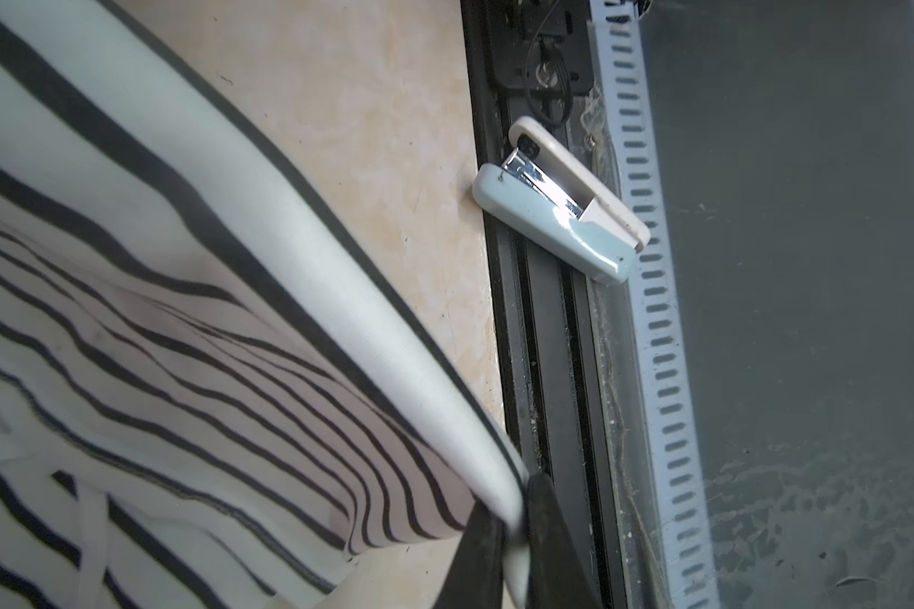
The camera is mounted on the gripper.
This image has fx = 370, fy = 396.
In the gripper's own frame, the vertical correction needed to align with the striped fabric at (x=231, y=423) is 42 mm down.
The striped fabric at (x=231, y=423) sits 154 mm from the gripper's fingertips.
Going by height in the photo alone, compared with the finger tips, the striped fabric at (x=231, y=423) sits higher.
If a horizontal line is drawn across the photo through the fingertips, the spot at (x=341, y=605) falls below it.
